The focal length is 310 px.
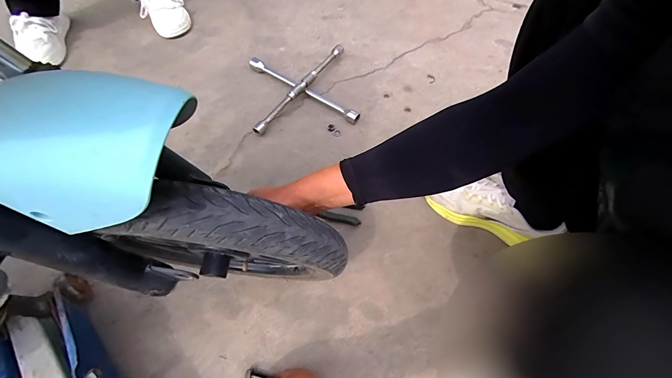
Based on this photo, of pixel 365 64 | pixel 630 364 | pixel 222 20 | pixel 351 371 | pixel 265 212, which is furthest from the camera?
pixel 222 20

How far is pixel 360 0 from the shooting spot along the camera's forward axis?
1055 mm

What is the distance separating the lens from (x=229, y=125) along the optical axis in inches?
30.68

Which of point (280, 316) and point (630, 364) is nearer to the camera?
point (630, 364)

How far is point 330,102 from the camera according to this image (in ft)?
2.61

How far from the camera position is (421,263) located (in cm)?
60.5

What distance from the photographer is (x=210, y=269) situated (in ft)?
1.36

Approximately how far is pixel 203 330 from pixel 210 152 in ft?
1.26

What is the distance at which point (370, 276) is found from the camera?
1.951 ft

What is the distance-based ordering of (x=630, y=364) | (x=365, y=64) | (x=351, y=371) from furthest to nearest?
(x=365, y=64), (x=351, y=371), (x=630, y=364)

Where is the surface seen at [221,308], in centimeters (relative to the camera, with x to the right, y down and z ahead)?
(-20.8, 21.8, 56.9)

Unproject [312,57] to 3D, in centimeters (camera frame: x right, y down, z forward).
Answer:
(-6.9, -38.0, 90.4)

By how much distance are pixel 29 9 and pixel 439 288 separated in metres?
1.17

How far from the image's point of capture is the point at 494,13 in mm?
993

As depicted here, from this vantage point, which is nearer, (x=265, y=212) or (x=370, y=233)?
(x=265, y=212)

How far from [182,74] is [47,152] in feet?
2.49

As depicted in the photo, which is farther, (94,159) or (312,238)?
(312,238)

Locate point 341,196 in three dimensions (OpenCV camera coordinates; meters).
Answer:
(0.008, 0.011, 0.416)

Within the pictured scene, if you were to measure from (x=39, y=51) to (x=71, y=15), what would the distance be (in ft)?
0.73

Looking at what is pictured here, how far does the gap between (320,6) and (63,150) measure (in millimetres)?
1014

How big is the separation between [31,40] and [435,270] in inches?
43.87

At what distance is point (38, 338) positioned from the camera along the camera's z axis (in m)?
0.44

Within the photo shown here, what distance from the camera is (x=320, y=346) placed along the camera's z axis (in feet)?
1.75
